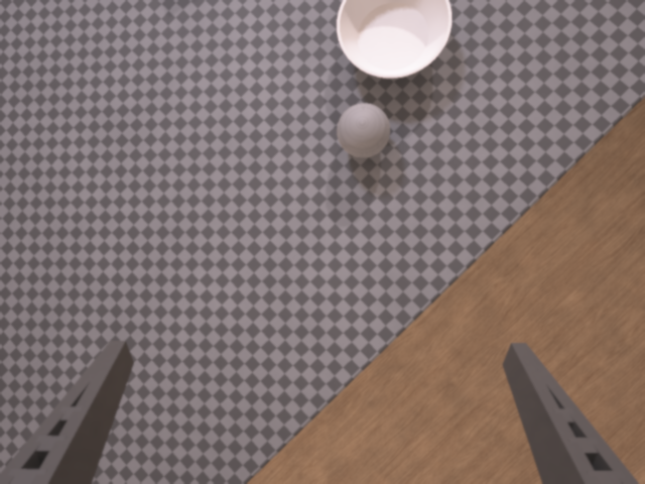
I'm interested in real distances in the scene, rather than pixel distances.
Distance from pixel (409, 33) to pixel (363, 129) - 0.097 metres
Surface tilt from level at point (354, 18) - 53°
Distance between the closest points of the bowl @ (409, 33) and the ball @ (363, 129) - 0.021 metres
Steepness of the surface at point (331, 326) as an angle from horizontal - 0°
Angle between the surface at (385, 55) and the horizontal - 0°
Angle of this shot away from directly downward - 8°
